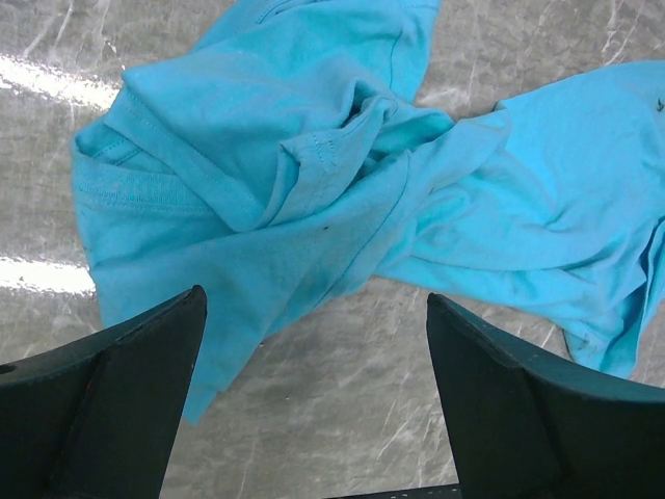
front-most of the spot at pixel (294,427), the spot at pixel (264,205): The spot at pixel (264,205).
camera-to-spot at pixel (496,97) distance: 11.7 inches.
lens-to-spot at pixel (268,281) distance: 8.2 inches.
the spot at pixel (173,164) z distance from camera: 8.1 inches.
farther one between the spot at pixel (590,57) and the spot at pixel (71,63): The spot at pixel (590,57).
